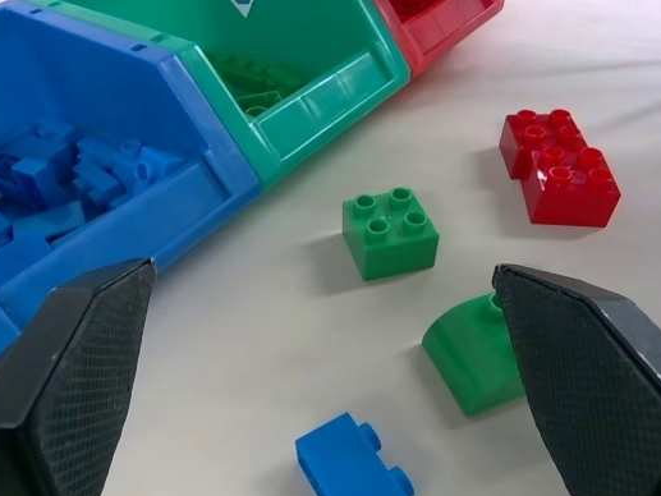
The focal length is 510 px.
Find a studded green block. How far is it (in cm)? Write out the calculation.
Position in the image: (467, 344)
Opposite edges: (454, 307), (493, 407)
Span in the image = √((493 - 454)² + (407 - 307)²) = 107 px
Physical span ≈ 3.5 cm
Distance from the camera = focal length × physical span / span in the image = 510 × 3.5 / 107 = 16.7 cm
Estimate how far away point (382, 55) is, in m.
0.266
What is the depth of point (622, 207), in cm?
22.0
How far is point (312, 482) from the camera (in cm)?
14.2
